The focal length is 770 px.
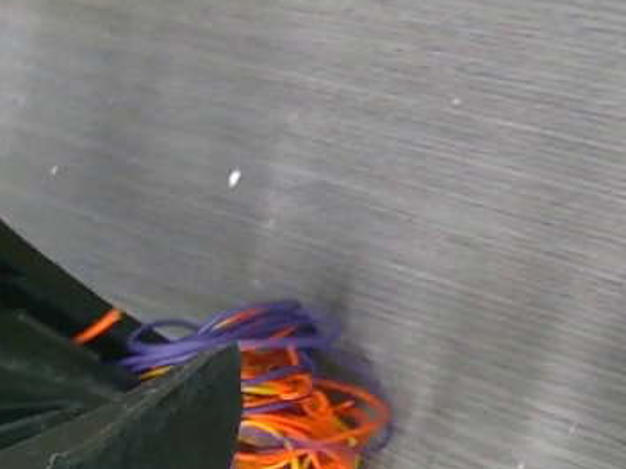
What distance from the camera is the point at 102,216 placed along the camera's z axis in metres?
0.30

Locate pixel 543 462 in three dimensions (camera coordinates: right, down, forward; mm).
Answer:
(67, 67, 216)

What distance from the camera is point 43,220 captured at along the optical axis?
31.4 centimetres

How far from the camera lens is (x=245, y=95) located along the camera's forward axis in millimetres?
273

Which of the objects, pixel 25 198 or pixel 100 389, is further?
pixel 25 198

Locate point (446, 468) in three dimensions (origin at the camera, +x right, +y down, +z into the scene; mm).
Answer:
(41, 72, 230)

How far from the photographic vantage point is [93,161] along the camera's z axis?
30.4cm

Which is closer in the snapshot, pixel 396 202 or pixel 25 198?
pixel 396 202

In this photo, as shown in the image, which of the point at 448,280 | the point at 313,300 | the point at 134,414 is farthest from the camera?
the point at 313,300

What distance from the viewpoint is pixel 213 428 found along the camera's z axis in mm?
137

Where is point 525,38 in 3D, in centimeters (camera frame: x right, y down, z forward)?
(6.3, -5.8, 22.6)

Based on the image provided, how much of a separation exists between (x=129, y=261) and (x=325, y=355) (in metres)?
0.09

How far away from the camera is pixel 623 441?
205 mm

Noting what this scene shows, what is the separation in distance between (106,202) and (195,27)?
7.1cm

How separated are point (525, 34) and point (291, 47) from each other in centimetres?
8.0

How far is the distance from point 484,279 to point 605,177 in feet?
0.15

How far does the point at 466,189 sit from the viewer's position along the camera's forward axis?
9.15 inches

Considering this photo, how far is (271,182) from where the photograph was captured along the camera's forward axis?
26.6cm

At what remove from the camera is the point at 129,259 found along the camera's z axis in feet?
0.96

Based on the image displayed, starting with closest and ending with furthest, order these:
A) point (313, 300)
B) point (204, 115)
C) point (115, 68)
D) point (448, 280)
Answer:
point (448, 280) → point (313, 300) → point (204, 115) → point (115, 68)

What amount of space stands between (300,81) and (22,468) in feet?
0.62

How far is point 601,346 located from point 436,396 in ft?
0.18

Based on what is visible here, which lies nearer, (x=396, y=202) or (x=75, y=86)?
(x=396, y=202)
